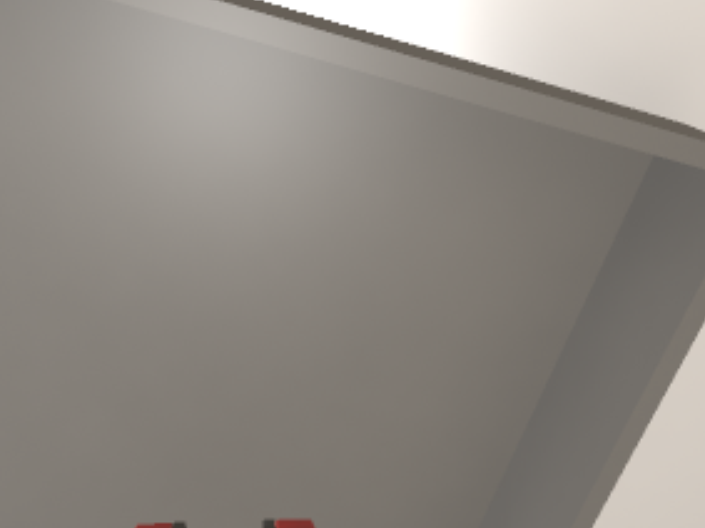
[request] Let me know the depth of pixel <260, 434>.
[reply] 10 in
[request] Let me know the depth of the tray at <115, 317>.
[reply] 9 in
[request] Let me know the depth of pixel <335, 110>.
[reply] 8 in
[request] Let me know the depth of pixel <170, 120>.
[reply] 8 in
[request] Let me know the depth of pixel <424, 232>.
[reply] 9 in
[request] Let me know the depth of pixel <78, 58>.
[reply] 8 in
